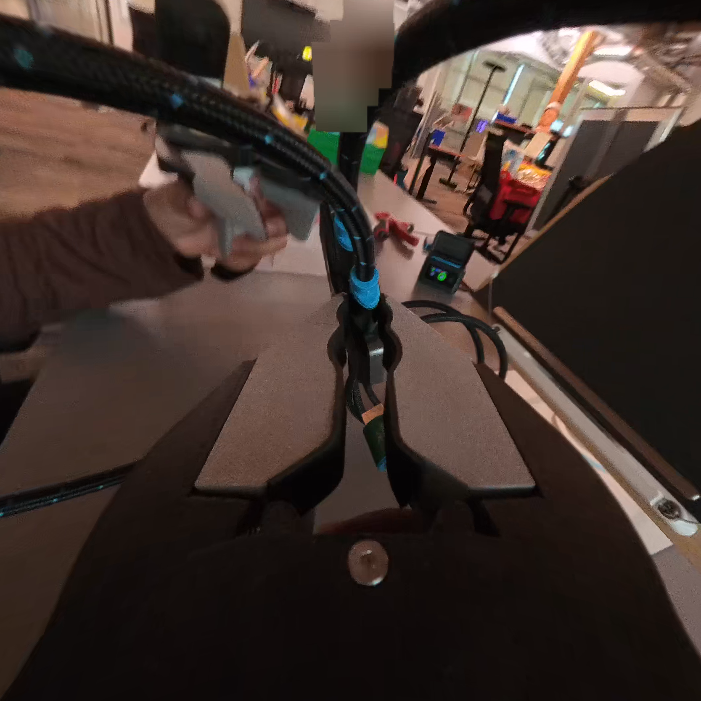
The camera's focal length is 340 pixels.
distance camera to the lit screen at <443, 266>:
58.8 centimeters
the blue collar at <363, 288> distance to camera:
11.7 centimeters
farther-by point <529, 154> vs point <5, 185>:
218.3 centimeters
